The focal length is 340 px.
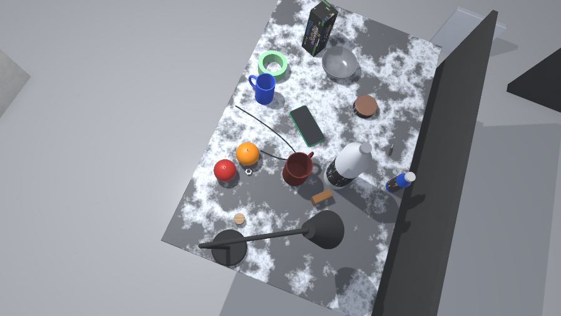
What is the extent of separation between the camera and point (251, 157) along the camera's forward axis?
43.23 inches

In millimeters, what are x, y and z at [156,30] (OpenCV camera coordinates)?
(-853, -875, 2312)

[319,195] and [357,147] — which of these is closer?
[357,147]

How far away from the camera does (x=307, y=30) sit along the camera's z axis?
48.39 inches

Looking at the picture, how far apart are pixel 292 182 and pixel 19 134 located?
1841mm

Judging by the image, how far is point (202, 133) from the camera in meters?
2.120

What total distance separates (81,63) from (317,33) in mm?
1740

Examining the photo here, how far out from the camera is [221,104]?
2.193 metres

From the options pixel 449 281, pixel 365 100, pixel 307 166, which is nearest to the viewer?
pixel 307 166

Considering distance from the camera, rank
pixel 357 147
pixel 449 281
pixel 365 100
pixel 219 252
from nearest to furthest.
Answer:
pixel 357 147 → pixel 219 252 → pixel 365 100 → pixel 449 281

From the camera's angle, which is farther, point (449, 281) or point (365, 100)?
point (449, 281)

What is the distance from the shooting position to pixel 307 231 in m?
0.799

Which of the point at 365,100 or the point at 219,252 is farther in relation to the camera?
the point at 365,100

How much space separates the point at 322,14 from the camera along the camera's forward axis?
3.727ft

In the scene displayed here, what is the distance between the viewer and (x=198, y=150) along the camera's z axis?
6.834 ft

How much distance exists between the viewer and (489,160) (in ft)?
7.432

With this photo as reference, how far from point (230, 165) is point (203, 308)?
1.105 metres

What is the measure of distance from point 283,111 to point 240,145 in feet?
0.740

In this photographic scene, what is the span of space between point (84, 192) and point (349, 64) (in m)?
1.632

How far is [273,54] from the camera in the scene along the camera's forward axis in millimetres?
1251

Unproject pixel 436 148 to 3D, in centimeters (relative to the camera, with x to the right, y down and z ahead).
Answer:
(55.2, -3.2, 119.6)

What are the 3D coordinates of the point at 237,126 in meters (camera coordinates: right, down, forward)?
(-0.152, -0.112, 1.197)

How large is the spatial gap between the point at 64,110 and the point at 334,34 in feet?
5.628
